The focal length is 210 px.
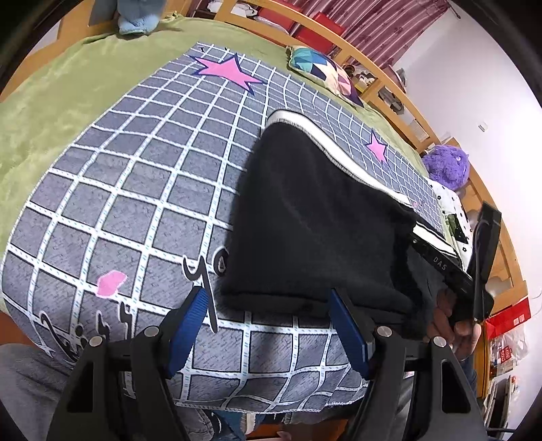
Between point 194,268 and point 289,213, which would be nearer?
point 194,268

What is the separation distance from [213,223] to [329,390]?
0.21m

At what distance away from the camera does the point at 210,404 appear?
11.6 cm

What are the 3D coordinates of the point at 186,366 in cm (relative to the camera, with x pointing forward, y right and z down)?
(11.2, -5.6, 8.9)

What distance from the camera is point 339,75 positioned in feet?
2.14

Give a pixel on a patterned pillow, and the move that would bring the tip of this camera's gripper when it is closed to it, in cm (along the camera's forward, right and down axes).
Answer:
[322,71], offset (46.8, 20.6, -66.6)

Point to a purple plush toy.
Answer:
(446,166)

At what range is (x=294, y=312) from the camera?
0.15 metres

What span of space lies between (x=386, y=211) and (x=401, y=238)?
0.04 meters

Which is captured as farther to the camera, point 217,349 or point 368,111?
point 368,111

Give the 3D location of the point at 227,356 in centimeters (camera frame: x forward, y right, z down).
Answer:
(12.9, -3.0, 8.7)

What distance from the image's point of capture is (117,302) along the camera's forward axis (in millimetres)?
106

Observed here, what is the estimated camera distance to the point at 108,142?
14.5 cm

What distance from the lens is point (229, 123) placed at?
24.6cm

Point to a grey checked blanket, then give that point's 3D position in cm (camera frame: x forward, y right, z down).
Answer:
(142, 176), at (15.0, -10.8, -5.0)

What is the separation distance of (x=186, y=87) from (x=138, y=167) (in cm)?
19.3

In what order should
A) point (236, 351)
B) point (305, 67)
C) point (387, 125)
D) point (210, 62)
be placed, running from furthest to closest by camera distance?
1. point (387, 125)
2. point (305, 67)
3. point (210, 62)
4. point (236, 351)

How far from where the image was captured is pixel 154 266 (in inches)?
5.11

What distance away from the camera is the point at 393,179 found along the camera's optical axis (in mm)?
497

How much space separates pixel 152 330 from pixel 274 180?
15.6 centimetres
